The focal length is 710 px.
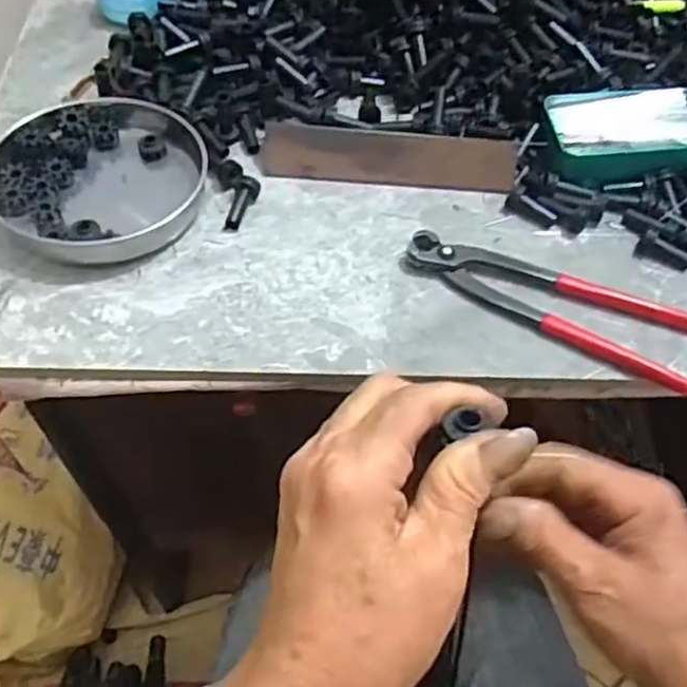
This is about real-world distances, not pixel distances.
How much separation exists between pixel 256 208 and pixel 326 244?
0.187ft

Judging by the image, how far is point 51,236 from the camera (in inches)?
18.43

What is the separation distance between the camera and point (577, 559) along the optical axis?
0.27 metres

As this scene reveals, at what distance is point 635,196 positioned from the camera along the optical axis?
515 millimetres

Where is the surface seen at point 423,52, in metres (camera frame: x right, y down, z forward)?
(0.065, -0.235, 0.582)

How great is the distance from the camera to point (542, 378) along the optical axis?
442 mm

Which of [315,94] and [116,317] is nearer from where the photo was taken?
[116,317]

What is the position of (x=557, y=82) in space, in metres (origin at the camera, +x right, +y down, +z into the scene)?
(0.167, -0.202, 0.553)

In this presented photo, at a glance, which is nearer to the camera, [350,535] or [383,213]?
[350,535]

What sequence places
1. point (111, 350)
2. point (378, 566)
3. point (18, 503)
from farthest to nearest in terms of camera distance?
point (18, 503) > point (111, 350) > point (378, 566)

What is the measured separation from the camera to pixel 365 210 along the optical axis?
0.52 m

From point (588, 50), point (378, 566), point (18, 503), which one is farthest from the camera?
point (18, 503)

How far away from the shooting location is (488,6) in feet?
1.91

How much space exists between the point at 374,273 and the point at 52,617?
0.72 m

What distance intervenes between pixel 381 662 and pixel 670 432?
1.25 metres

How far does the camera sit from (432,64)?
22.73 inches

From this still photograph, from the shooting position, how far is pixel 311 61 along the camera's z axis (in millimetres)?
588

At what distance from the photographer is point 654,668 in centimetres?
25.7

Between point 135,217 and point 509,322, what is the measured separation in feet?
0.85

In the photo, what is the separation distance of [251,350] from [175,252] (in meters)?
0.10

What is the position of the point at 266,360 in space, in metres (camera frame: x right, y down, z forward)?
(-0.047, 0.010, 0.438)

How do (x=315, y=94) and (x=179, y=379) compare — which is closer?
(x=179, y=379)

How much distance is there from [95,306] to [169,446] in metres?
0.27
